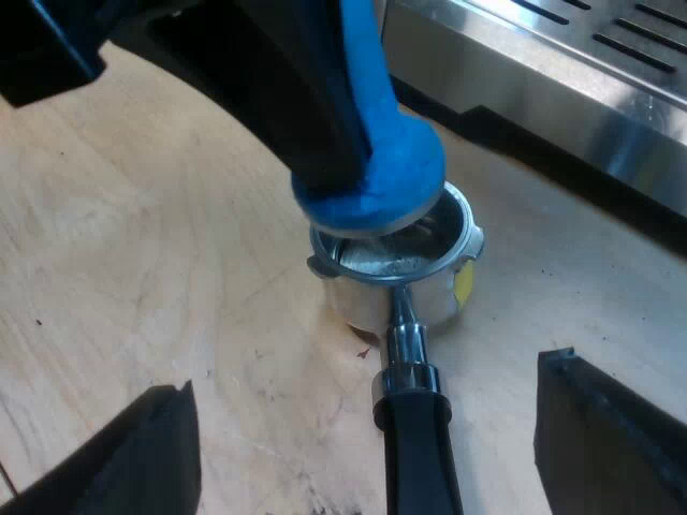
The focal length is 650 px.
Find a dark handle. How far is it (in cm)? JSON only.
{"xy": [413, 418], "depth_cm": 20.6}
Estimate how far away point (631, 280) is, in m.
0.26
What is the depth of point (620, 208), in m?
0.29
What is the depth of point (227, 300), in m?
0.27
